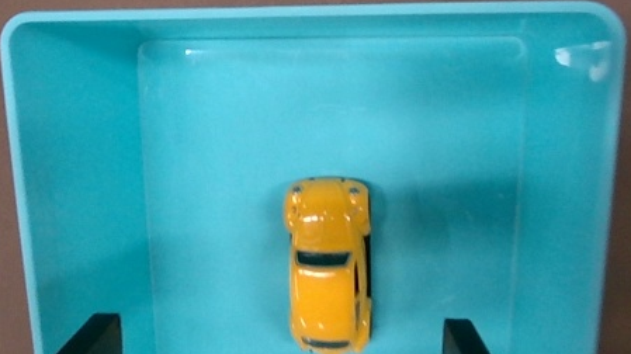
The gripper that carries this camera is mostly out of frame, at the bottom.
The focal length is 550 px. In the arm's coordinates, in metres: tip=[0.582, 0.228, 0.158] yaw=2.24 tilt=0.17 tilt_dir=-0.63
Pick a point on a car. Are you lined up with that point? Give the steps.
Car: pixel (328, 208)
Spot straight below the gripper: (337, 227)
Gap right in the image ≈ -0.005 m
Gap up in the image ≈ 0.009 m
Image right, in the arm's axes = (cos(yaw), sin(yaw)) = (cos(2.24), sin(2.24)) = (-0.620, 0.784)
Image up, in the arm's axes = (-sin(yaw), cos(yaw)) = (-0.784, -0.620)
Move = gap right × image right + gap up × image up = -0.005 × (-0.620, 0.784) + 0.009 × (-0.784, -0.620) = (-0.004, -0.009) m
Goal = tip + move = (0.582, 0.228) + (-0.004, -0.009) = (0.578, 0.219) m
Length of the move = √((-0.004)² + (-0.009)²) = 0.010 m
Lined up (within 0.02 m)? 0.010 < 0.02, so yes
